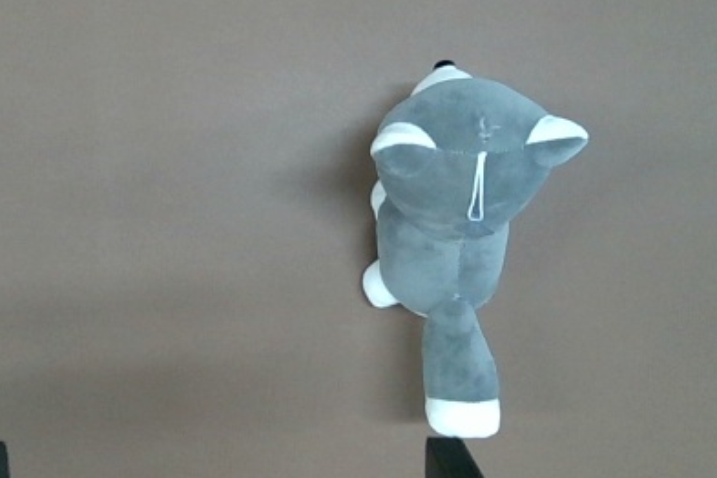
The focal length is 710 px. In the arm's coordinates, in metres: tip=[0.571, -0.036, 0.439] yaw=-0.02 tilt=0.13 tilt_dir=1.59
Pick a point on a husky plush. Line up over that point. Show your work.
Husky plush: pixel (460, 238)
Going straight down, the gripper lands at: (252, 271)
Offset right in the image ~ 0.148 m
Offset up in the image ~ 0.031 m
Image right, in the arm's axes = (cos(yaw), sin(yaw)) = (cos(-0.02), sin(-0.02)) = (1.000, -0.020)
Image up, in the arm's axes = (-sin(yaw), cos(yaw)) = (0.020, 1.000)
Move = offset right * image right + offset up * image up = 0.148 * (1.000, -0.020) + 0.031 * (0.020, 1.000) = (0.149, 0.028) m
Goal = tip + move = (0.571, -0.036) + (0.149, 0.028) = (0.720, -0.008) m
Length of the move = sqrt(0.149**2 + 0.028**2) = 0.152 m
Lined up before the move (within 0.02 m)? 0.152 >= 0.02, so no
